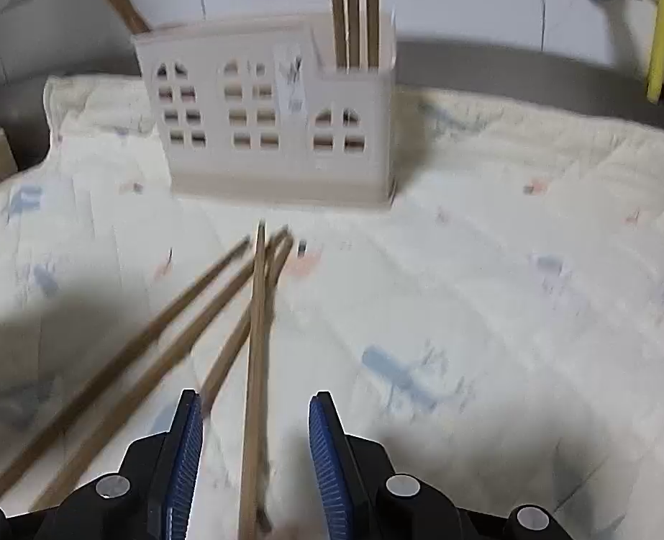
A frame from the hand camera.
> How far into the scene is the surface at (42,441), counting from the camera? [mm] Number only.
164
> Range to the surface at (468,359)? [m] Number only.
0.207
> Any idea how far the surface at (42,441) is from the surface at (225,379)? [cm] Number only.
9.6
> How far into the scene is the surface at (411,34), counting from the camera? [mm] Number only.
349
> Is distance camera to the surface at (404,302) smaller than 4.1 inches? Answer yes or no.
no
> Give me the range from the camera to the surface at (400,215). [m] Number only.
0.310
